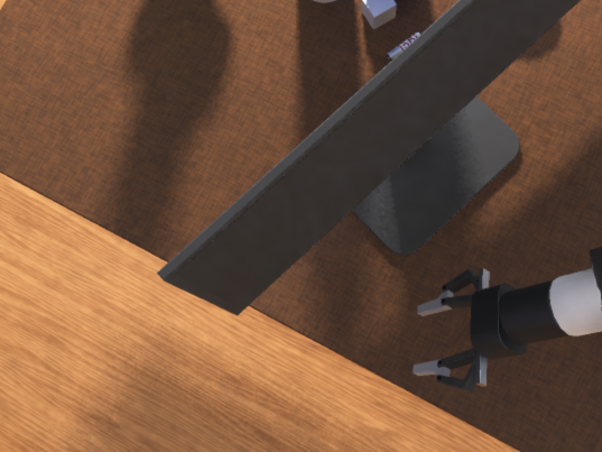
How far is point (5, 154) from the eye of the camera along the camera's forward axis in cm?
108.0

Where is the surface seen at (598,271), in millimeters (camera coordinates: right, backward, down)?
(249, -690, 38)

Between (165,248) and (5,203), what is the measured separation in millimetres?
1175

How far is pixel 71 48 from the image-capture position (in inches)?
43.32

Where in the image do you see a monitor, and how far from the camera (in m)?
(424,107), 0.779 m

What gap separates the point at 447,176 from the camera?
102.5 centimetres

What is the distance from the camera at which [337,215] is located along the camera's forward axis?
0.906 meters

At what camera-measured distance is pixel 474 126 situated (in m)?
1.034

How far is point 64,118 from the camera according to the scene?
108.3 cm

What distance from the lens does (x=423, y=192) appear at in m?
1.023

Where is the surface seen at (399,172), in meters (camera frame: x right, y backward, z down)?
(0.125, -1.030, -0.068)

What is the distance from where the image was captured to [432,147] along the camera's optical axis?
1.033 metres
